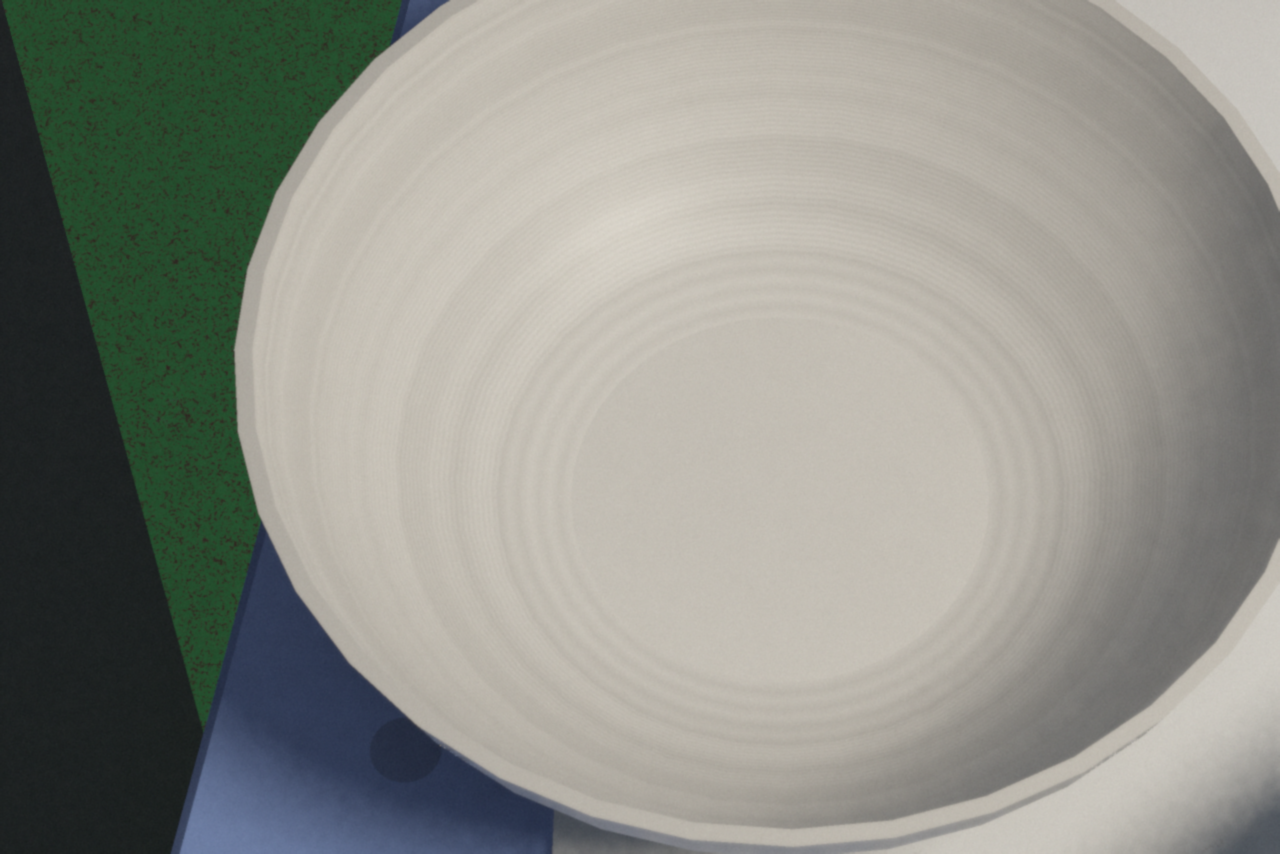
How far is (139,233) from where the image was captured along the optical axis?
5.976ft

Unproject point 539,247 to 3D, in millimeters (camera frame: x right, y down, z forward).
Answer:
(-19, -33, 729)

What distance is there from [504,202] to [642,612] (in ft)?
0.269

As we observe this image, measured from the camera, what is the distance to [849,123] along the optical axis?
0.734 meters

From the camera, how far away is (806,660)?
27.45 inches

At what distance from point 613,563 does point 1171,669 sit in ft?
0.355

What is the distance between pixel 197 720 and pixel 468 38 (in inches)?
36.64

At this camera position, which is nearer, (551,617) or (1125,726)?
(1125,726)

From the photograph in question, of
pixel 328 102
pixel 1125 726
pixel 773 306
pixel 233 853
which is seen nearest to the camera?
pixel 1125 726

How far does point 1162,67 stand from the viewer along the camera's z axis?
698 mm

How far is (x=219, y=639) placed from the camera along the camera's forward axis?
1714mm

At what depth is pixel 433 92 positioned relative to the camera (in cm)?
71.0

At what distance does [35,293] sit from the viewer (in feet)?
4.162

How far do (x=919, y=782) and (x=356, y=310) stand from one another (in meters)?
0.133

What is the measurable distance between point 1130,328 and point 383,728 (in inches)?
6.03

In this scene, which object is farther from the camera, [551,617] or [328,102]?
[328,102]

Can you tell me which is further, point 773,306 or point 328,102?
point 328,102

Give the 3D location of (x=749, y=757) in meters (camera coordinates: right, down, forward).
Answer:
(0.019, 0.058, 0.682)

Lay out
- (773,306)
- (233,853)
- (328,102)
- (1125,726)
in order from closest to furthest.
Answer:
(1125,726)
(233,853)
(773,306)
(328,102)

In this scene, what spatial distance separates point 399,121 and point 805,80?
0.079 metres

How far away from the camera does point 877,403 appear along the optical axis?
723 millimetres

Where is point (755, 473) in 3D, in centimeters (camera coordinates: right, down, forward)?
(2.1, 0.9, 71.6)

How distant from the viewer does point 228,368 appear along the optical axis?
1.783 metres
